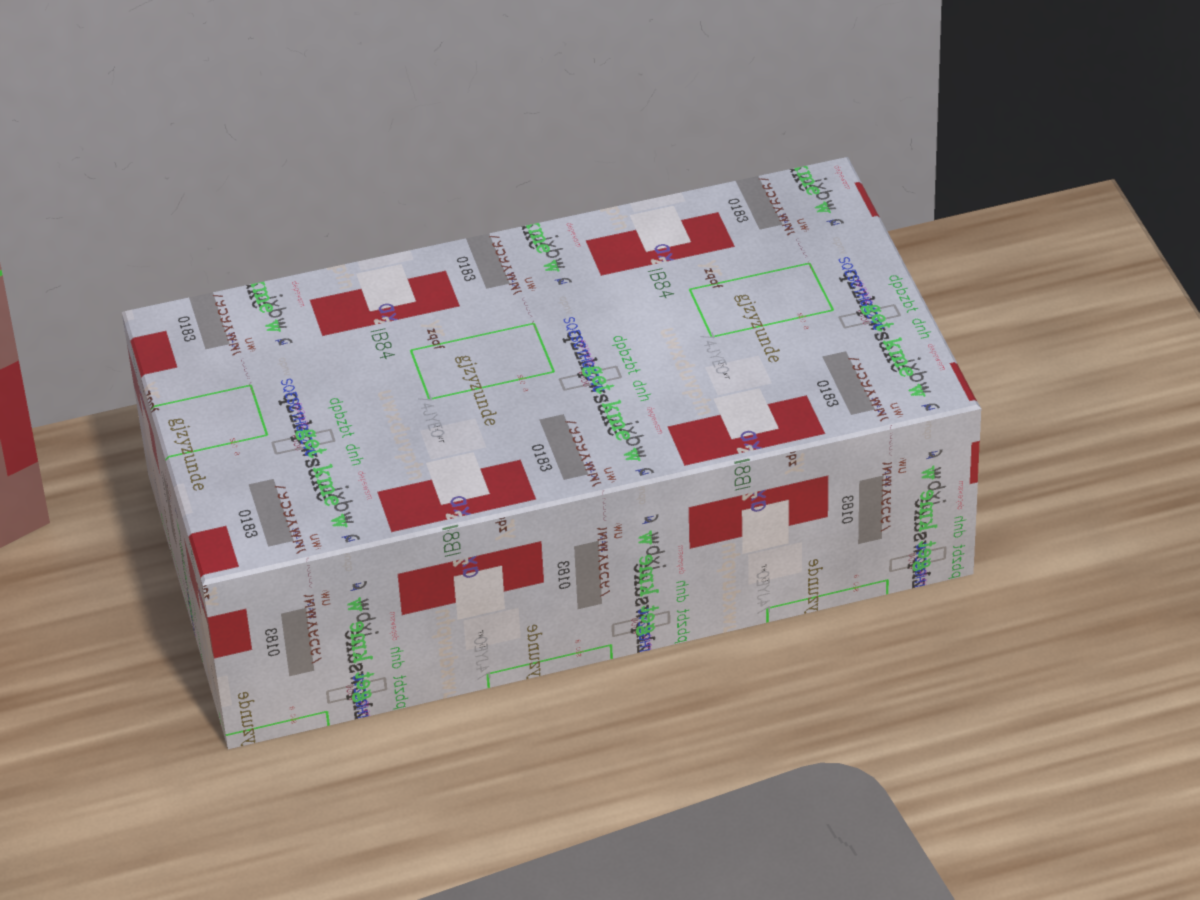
1. How much distance separates the camera from point (x=1114, y=423)? (Unit: centimetres)
around 95.0 centimeters
2. In this image, which is closer: point (x=816, y=303) or point (x=279, y=47)?
point (x=816, y=303)
3. Is the separation between the box located at (x=551, y=447) and the camera under 40 centimeters?
no
4. Work out how far point (x=784, y=523) is from the camera's viewpoint. (Unit: centimetres)
around 88.3 centimeters
5. What's the 3D distance point (x=816, y=303) to the box located at (x=551, y=447)? (Unit: centimetres)
around 7.8 centimeters
6. Depth reading at point (x=756, y=345)? (Unit: centimetres)
around 89.2 centimeters
7. Tell me the distance from the camera to point (x=338, y=605). (Unit: centimetres)
around 85.9 centimeters
8. From where this photo was taken, how far away is point (x=389, y=268)? (Unit: centimetres)
around 91.6 centimeters
